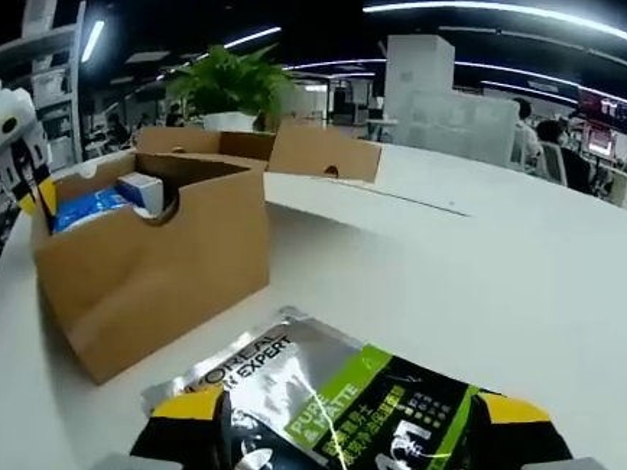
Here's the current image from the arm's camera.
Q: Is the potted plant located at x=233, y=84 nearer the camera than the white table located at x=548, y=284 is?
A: no
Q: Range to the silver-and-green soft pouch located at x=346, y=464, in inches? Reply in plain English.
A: Measured from the camera, the silver-and-green soft pouch located at x=346, y=464 is 4.0 inches away.
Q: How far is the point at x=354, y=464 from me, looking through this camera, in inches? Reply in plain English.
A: The z-distance from the camera to the point at x=354, y=464 is 4.0 inches.
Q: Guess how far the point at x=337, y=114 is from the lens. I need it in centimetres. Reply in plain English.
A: The camera is separated from the point at x=337, y=114 by 557.3 centimetres.
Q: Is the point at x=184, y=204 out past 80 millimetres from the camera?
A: yes
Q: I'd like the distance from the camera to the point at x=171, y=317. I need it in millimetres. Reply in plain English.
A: From the lens, the point at x=171, y=317 is about 171 millimetres away.
